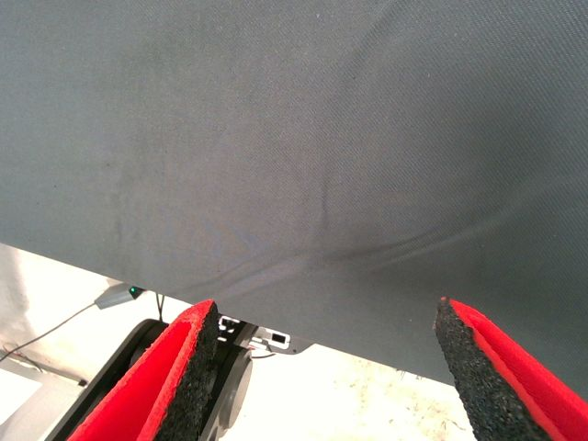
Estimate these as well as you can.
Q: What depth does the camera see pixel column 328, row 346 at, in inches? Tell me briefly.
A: I'd estimate 8.2 inches.
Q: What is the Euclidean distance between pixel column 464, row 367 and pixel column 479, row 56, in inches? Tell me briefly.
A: Looks like 4.4 inches.
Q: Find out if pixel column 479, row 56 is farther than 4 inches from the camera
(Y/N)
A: Y
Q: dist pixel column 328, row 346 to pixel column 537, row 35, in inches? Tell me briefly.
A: Just about 6.9 inches.
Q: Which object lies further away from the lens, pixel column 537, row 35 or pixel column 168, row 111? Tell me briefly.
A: Pixel column 168, row 111 is further away.
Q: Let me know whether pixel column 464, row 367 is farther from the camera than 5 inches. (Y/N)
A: N
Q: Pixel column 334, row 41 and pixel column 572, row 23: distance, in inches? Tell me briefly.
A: That's roughly 3.2 inches.
